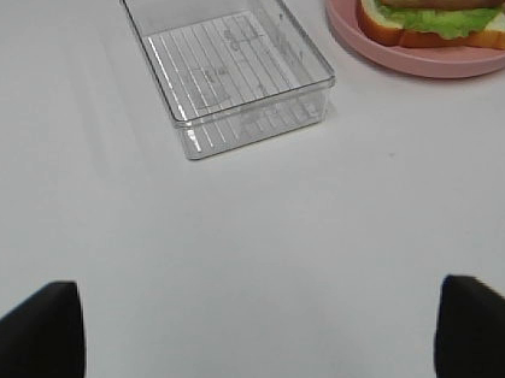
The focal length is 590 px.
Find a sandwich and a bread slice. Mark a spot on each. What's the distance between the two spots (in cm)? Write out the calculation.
Sandwich: at (430, 4), depth ≈ 54.5 cm
Bread slice: at (382, 30), depth ≈ 54.5 cm
Gap across the image ≈ 5.0 cm
Depth gap = 54.5 - 54.5 = 0.0 cm
Total distance = √(gap across the image² + depth gap²) = √(5.0² + 0.0²) = 5.0 cm
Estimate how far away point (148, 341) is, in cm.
37.7
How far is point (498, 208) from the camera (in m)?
0.437
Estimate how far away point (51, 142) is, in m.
0.492
